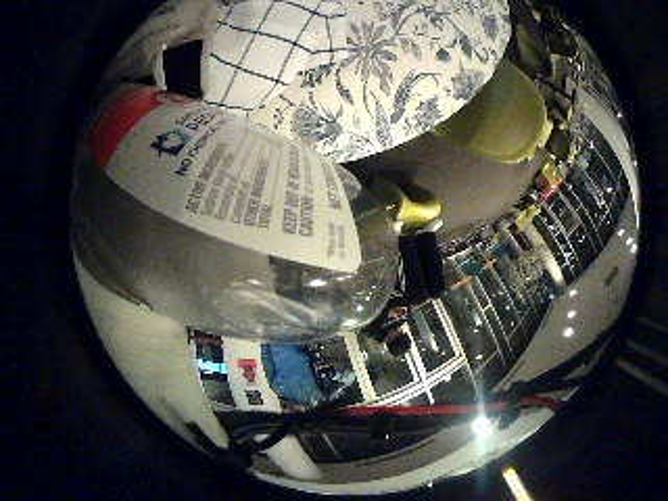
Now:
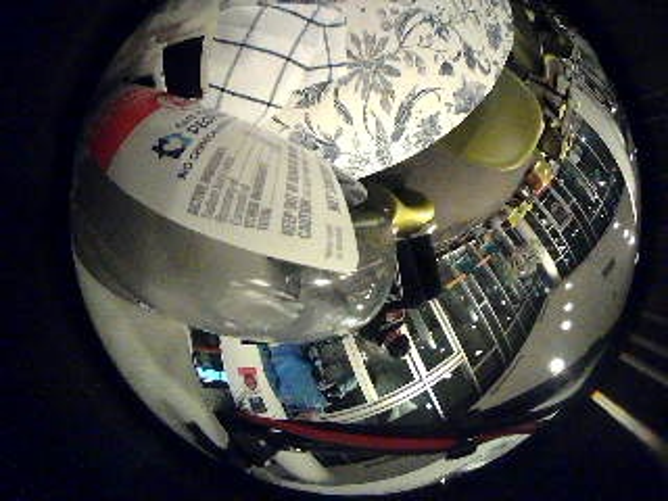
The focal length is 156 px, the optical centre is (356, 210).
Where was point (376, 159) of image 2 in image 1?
[377, 139]
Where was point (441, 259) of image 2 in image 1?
[446, 260]
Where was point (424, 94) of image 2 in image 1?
[422, 78]
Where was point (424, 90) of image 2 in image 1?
[422, 74]
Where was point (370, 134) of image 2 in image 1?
[370, 114]
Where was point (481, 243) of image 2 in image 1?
[487, 245]
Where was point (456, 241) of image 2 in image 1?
[462, 242]
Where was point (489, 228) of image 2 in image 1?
[496, 231]
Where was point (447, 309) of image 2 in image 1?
[451, 311]
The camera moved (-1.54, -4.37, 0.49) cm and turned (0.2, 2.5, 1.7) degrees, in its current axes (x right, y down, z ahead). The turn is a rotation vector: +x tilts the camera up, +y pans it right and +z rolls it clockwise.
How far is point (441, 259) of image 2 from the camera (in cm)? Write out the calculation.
In image 1: (446, 260)
Lens distortion: too large to triangulate
Depth ≈ 331.9 cm
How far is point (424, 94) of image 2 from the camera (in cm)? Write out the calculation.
In image 1: (422, 78)
Lens distortion: too large to triangulate
Depth ≈ 22.5 cm
